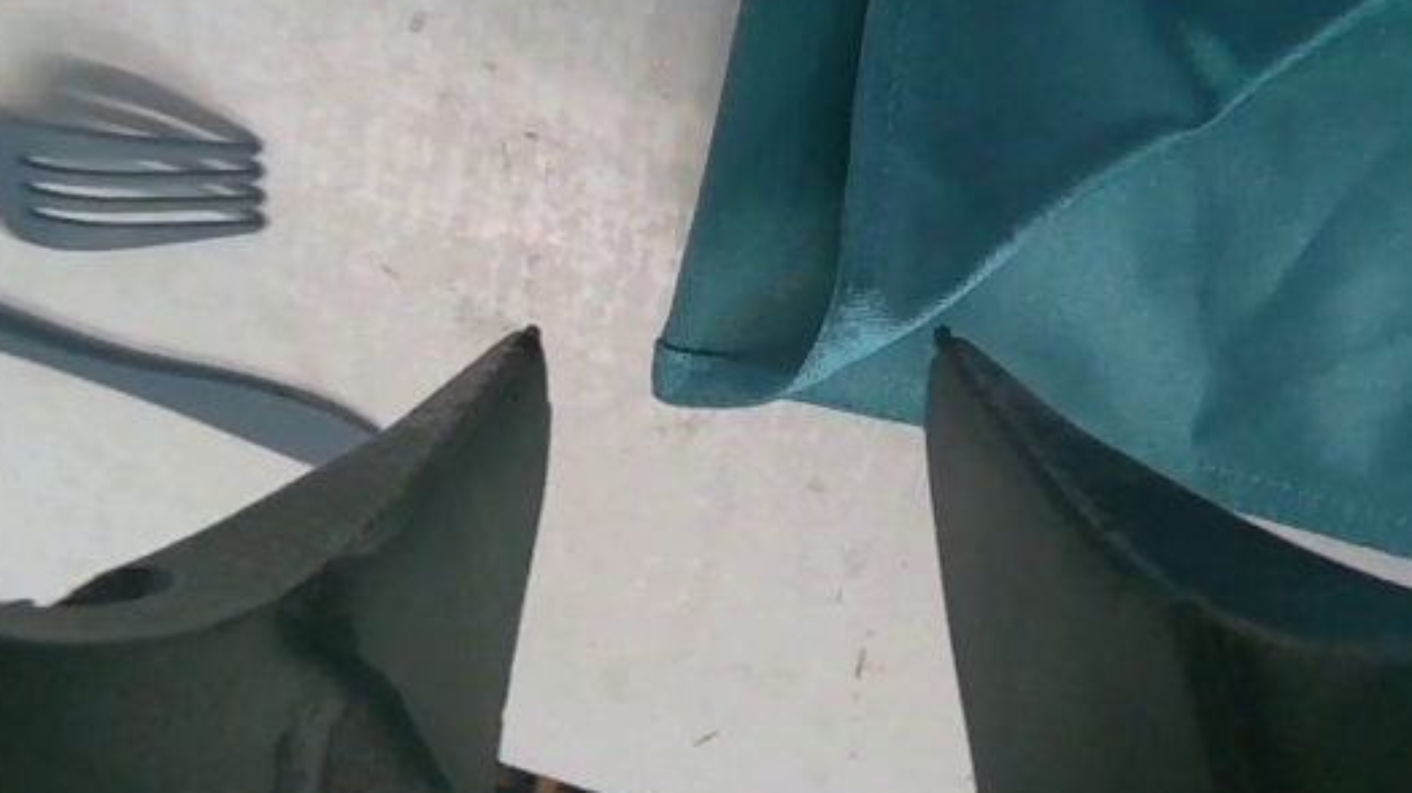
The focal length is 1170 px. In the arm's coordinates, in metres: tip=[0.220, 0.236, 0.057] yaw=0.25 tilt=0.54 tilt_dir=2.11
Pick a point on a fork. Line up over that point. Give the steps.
Fork: pixel (112, 168)
Spot straight below the gripper: (783, 235)
Gap right in the image: about -0.117 m
Gap up in the image: about 0.007 m
Image right, in the arm's axes = (cos(yaw), sin(yaw)) = (cos(0.25), sin(0.25)) = (0.969, 0.247)
Image up, in the arm's axes = (-sin(yaw), cos(yaw)) = (-0.247, 0.969)
Move = gap right * image right + gap up * image up = -0.117 * (0.969, 0.247) + 0.007 * (-0.247, 0.969) = (-0.115, -0.022) m
New position = tip + move = (0.220, 0.236) + (-0.115, -0.022) = (0.105, 0.214) m
Distance to move = sqrt((-0.115)^2 + (-0.022)^2) = 0.117 m
Lined up already (within 0.02 m)? 0.117 >= 0.02, so no
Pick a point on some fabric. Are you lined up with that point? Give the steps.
Fabric: pixel (1305, 55)
Spot straight below the gripper: (783, 235)
Gap right in the image: about 0.075 m
Gap up in the image: about 0.032 m
Image right, in the arm's axes = (cos(yaw), sin(yaw)) = (cos(0.25), sin(0.25)) = (0.969, 0.247)
Image up, in the arm's axes = (-sin(yaw), cos(yaw)) = (-0.247, 0.969)
Move = gap right * image right + gap up * image up = 0.075 * (0.969, 0.247) + 0.032 * (-0.247, 0.969) = (0.065, 0.050) m
New position = tip + move = (0.220, 0.236) + (0.065, 0.050) = (0.285, 0.286) m
Distance to move = sqrt(0.065^2 + 0.050^2) = 0.082 m
Lined up (within 0.02 m)? 0.082 >= 0.02, so no
